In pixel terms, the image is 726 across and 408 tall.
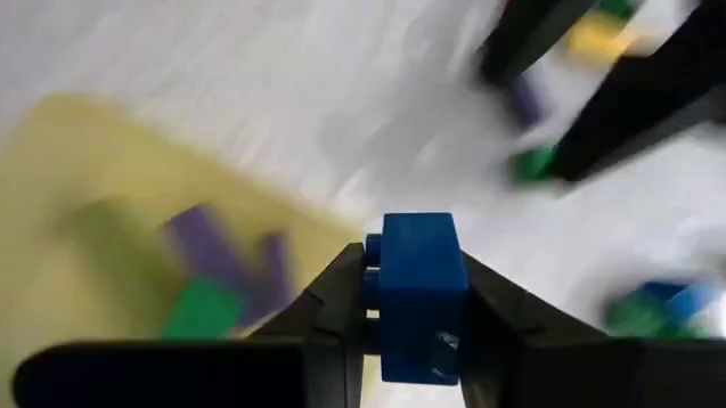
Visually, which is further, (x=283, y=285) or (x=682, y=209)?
(x=682, y=209)

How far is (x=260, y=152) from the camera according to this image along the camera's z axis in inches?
9.44

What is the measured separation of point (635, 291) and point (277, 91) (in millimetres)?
324

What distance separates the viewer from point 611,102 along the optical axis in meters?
0.145

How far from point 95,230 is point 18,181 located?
0.047m

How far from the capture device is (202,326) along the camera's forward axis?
19.8 cm

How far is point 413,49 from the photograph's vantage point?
0.276 m

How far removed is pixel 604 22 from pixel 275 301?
1.133ft

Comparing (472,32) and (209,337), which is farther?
(472,32)

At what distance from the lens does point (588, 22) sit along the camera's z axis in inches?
12.29

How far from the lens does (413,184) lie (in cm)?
26.4

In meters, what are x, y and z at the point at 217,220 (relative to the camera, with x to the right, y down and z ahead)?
(-0.090, 0.010, 0.227)

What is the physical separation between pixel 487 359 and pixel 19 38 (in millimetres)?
293

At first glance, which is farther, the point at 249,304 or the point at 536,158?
the point at 536,158

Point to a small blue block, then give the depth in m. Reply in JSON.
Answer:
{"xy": [422, 286], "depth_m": 0.078}

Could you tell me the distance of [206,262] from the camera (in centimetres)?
21.0

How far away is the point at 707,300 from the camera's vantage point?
28.2 cm

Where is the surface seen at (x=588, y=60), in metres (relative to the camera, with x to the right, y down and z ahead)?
(0.192, -0.122, 0.314)
